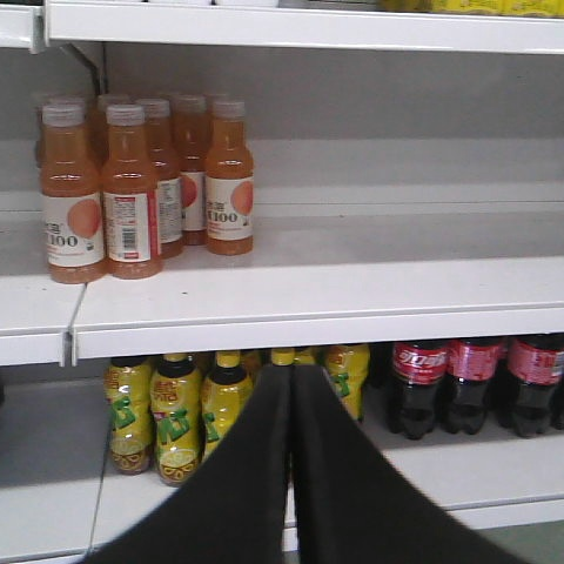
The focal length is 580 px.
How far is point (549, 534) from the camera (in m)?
1.056
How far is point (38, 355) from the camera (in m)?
0.580
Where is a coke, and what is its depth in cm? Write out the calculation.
Position in the image: (421, 361)
Opposite edges: (389, 384), (436, 390)
Apparent span = √((436 − 389)² + (390 − 384)²) = 47 px
Actual span ≈ 6.8 cm
Distance from the camera = focal length × actual span ÷ apparent span = 580 × 6.8 ÷ 47 = 83.9 cm
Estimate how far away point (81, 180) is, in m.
0.636
